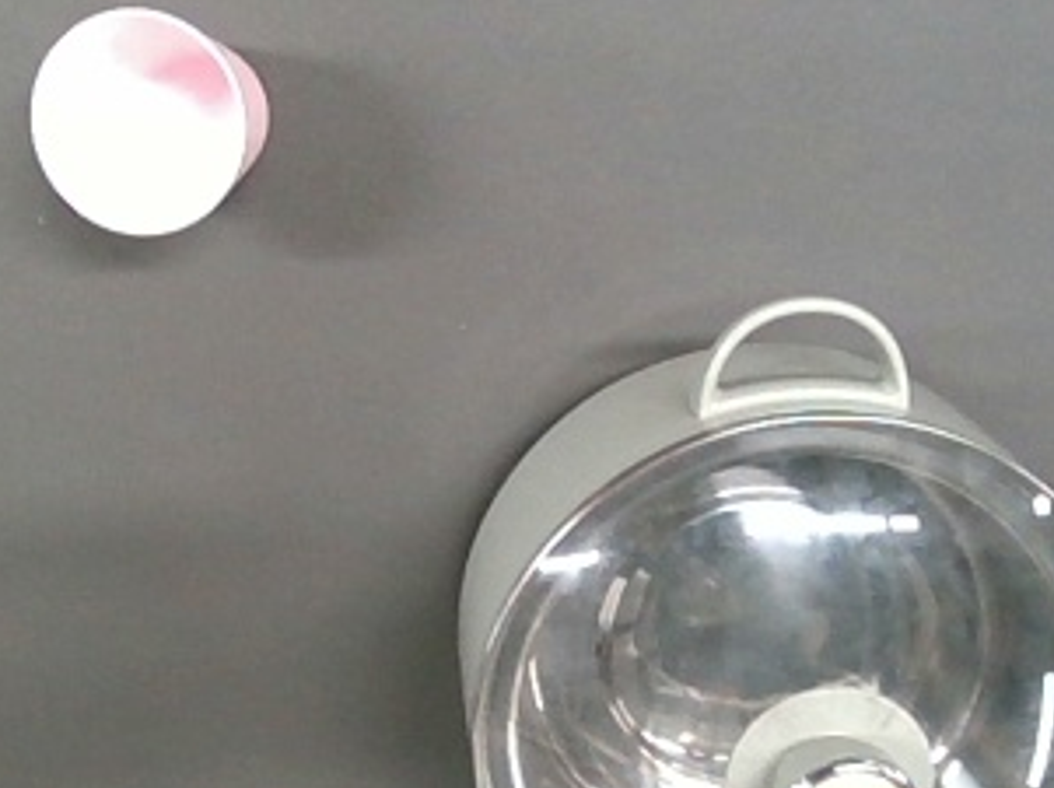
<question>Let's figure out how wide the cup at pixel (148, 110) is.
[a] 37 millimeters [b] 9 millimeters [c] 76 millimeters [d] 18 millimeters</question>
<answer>[c]</answer>
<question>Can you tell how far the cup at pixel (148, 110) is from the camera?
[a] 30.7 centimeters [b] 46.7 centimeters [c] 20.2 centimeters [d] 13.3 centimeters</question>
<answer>[b]</answer>
